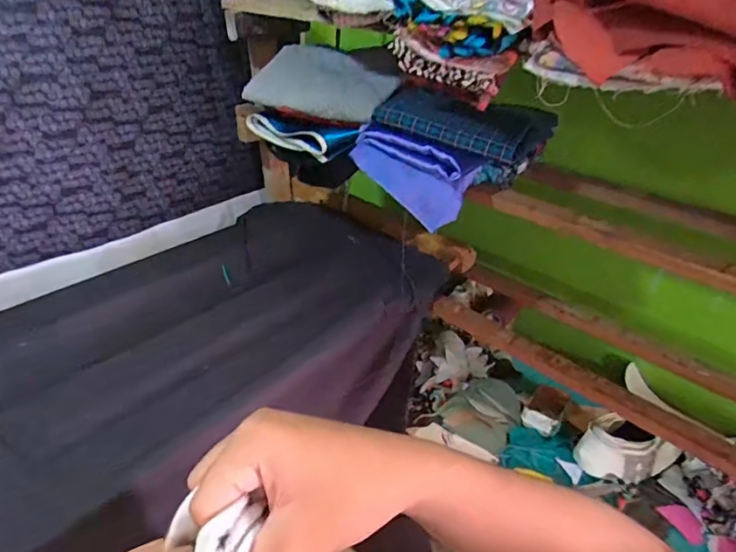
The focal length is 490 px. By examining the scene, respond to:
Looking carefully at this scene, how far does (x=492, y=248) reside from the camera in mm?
1540

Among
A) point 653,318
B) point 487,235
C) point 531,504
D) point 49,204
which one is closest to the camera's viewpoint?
point 531,504

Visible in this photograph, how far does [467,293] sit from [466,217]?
1.554 ft

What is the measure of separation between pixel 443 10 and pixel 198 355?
59.6cm

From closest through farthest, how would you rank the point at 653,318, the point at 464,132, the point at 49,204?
1. the point at 464,132
2. the point at 49,204
3. the point at 653,318

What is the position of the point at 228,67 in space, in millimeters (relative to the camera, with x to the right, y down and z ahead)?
(-334, -497, 1163)

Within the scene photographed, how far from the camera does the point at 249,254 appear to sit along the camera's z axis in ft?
3.35

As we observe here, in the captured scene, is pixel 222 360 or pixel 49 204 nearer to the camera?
pixel 222 360

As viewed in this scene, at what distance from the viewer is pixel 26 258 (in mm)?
1005

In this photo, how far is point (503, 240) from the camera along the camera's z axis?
58.17 inches

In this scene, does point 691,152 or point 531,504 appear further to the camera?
point 691,152

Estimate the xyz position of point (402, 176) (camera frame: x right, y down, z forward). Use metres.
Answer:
(0.051, -0.149, 0.745)

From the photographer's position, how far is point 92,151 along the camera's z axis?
1005mm

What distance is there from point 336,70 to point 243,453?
0.83 metres

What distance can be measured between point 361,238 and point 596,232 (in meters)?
0.51

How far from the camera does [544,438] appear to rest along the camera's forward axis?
92.3 cm

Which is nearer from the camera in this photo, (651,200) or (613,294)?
(651,200)

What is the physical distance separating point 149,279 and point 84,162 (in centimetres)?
28.6

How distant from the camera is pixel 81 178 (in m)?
1.01

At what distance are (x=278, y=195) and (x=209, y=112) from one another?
0.27m

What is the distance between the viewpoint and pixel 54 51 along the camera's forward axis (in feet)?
2.93

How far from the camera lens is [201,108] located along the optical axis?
1.16 metres

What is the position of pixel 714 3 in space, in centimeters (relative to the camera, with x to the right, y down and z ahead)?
(36.6, -28.9, 54.3)
